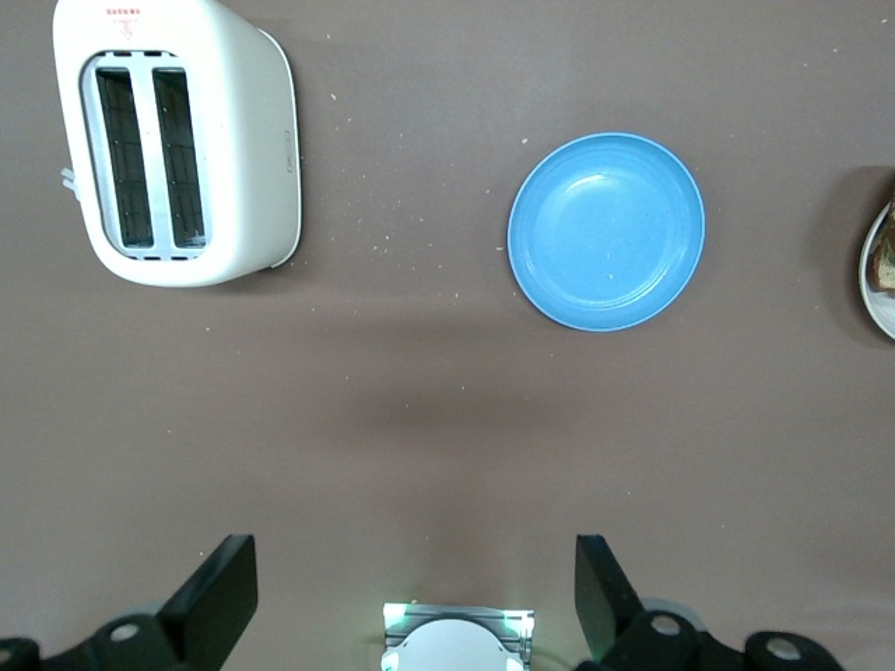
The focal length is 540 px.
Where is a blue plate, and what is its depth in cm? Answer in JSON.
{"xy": [607, 231], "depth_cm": 56.0}
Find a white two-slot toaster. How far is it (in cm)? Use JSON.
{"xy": [176, 137], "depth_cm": 42.2}
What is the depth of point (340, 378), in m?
0.622
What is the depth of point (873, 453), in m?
0.627
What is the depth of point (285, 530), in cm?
68.1
